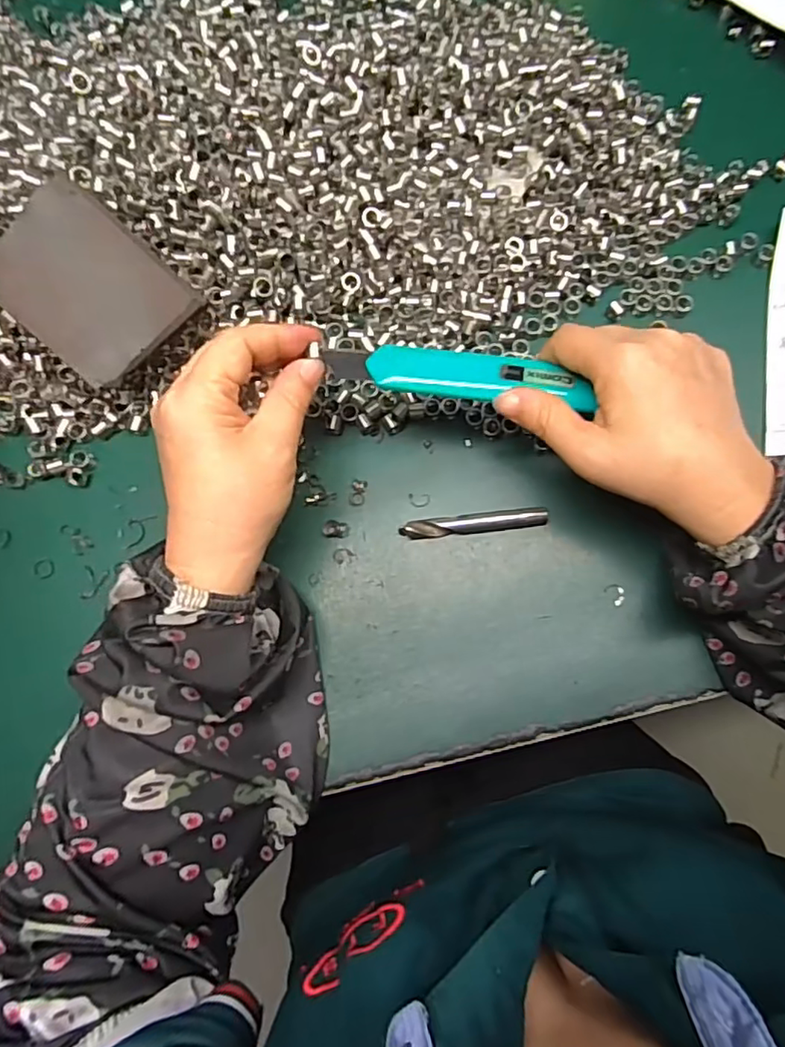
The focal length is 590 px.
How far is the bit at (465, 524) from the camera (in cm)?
32.4
